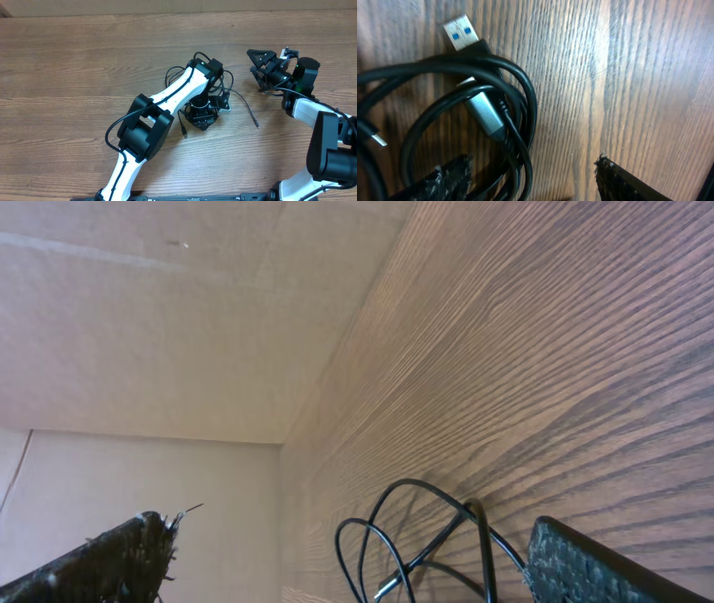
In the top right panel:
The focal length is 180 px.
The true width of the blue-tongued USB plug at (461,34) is 12 mm.
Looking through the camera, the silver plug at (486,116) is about 85 mm away.
